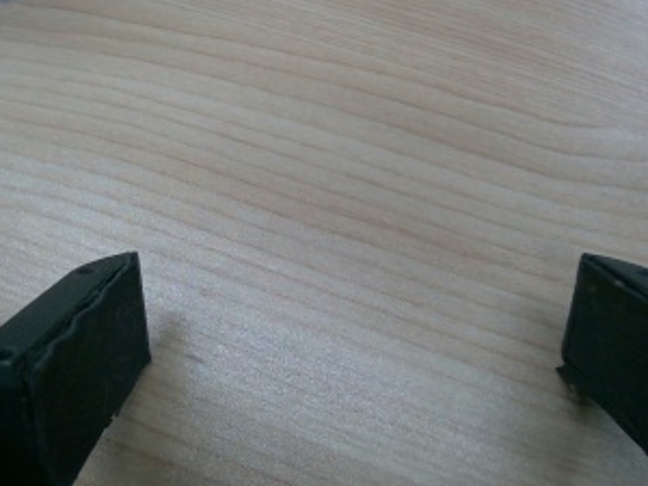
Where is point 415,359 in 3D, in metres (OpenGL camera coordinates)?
(0.019, -0.024, -0.097)

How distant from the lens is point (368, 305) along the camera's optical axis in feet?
0.34

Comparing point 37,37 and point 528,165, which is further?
point 37,37

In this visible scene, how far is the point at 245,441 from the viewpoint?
0.09m

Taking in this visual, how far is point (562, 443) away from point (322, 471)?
0.151ft

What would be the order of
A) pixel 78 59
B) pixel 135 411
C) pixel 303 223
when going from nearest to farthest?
pixel 135 411 < pixel 303 223 < pixel 78 59

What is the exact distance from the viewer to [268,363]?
3.78 inches

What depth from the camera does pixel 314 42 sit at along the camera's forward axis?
141mm

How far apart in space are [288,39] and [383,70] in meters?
0.03

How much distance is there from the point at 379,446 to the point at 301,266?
0.04 m

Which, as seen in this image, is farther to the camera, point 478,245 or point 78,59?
point 78,59

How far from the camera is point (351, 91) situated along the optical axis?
0.13m

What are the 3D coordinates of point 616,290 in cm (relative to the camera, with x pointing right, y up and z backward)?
(4.6, -0.7, -7.4)

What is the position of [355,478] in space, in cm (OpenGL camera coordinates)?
(0.6, -4.3, -8.7)

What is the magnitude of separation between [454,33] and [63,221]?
122 millimetres

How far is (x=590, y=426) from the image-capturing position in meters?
0.09

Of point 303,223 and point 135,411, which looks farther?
point 303,223

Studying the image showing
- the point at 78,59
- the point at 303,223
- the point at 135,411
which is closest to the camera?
the point at 135,411

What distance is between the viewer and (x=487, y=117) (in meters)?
0.13

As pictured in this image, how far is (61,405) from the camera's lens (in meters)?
0.06

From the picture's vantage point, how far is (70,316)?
0.06 meters

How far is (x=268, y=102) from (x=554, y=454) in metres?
0.11

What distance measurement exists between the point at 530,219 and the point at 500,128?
2.8 centimetres
